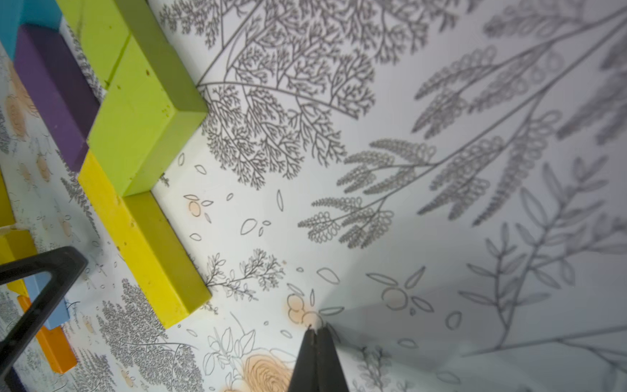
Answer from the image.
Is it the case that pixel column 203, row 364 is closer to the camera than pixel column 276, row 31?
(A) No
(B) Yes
(A)
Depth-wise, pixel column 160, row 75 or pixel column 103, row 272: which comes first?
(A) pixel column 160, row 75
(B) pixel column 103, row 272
(A)
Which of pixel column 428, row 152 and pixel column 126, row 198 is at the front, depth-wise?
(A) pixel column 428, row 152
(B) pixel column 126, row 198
(A)
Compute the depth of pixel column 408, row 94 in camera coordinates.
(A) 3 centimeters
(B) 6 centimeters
(B)
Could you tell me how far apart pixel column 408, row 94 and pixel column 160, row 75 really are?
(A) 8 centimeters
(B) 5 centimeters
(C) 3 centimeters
(A)
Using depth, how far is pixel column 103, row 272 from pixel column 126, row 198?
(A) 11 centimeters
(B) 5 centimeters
(A)
